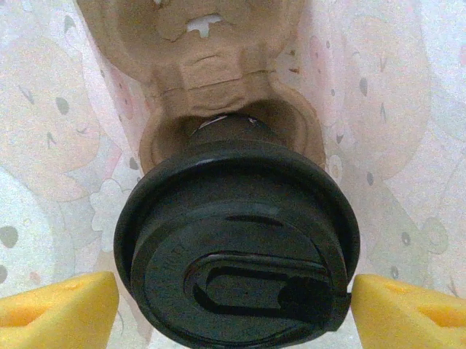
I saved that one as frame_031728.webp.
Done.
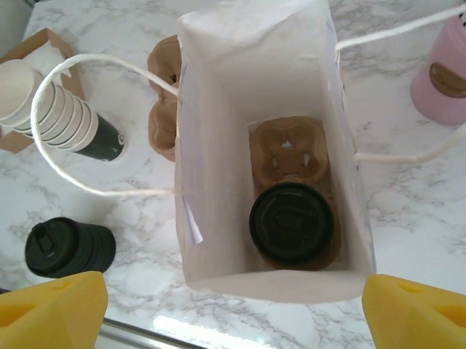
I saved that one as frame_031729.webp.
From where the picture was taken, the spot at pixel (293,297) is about 162 mm away.
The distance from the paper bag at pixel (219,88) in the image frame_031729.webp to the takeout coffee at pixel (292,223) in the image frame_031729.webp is 162 mm.
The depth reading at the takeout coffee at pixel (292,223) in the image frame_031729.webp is 292 mm.
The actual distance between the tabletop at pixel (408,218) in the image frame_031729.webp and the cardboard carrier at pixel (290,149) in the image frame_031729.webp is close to 188 mm.
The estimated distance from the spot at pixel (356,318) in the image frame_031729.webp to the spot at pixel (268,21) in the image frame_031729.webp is 368 mm.
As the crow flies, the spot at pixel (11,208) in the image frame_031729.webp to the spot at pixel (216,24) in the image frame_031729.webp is 614 mm.
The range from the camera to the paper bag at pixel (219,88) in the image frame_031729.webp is 308 mm.
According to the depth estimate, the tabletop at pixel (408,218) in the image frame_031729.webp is 383 mm from the camera.
